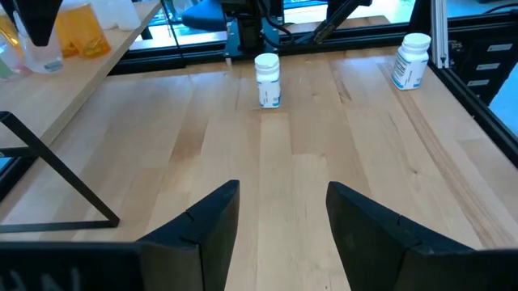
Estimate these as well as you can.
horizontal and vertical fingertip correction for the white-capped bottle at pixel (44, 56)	left: 26.7 centimetres; up: 5.2 centimetres
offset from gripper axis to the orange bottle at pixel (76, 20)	left: 23.6 centimetres; up: 9.3 centimetres
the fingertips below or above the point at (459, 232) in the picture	above
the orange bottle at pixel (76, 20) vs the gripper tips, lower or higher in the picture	higher
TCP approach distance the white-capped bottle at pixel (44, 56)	22.6 centimetres
